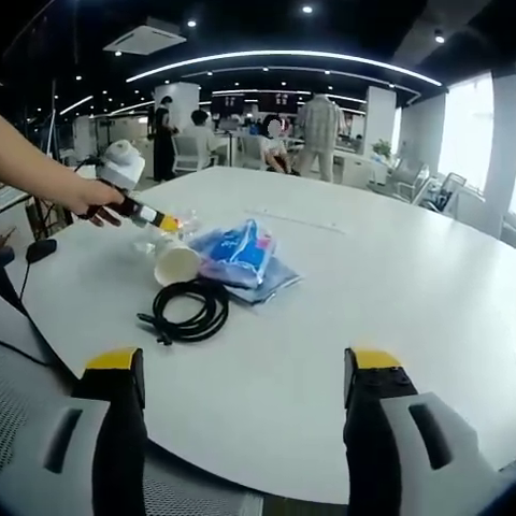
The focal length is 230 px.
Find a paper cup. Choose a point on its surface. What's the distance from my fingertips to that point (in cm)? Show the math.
Where the fingertips would meet: at (262, 346), depth ≈ 12.8 cm
Paper cup: at (176, 263), depth ≈ 34.8 cm
Forward = object depth - fingertip depth = 34.8 - 12.8 = 22.0 cm
Right of the fingertips ≈ -11.6 cm
Down from the fingertips ≈ -3.9 cm
Distance = √(forward² + right² + down²) = √(22.0² + (-11.6)² + (-3.9)²) = 25.2 cm
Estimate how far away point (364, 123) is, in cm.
425.4
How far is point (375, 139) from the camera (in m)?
4.25
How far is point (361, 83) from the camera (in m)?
3.78
